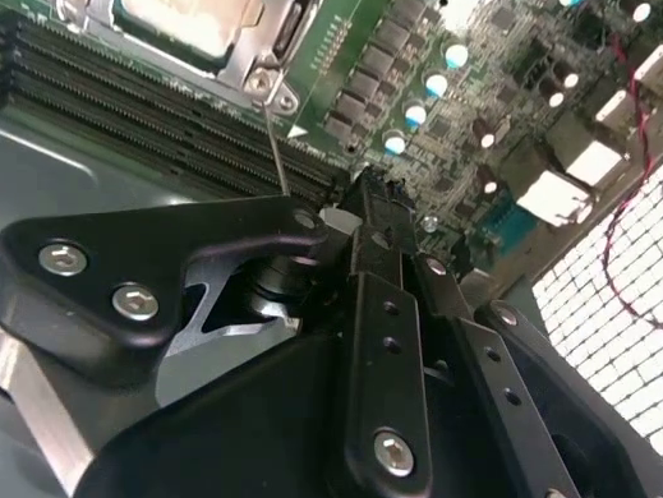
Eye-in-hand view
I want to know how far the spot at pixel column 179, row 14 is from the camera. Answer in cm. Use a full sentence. The range from the camera to the spot at pixel column 179, row 14 is 17.1 cm.
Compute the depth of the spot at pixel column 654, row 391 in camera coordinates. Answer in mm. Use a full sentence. The spot at pixel column 654, row 391 appears at a camera distance of 138 mm.
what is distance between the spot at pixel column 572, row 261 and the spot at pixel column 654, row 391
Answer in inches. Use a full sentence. Measured point to point, the spot at pixel column 572, row 261 and the spot at pixel column 654, row 391 are 2.4 in apart.
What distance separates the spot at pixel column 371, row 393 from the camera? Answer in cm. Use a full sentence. The estimated depth of the spot at pixel column 371, row 393 from the camera is 7.0 cm.
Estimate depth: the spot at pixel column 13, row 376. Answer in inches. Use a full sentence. The distance between the lens and the spot at pixel column 13, row 376 is 2.8 in.
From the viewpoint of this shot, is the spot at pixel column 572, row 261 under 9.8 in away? yes
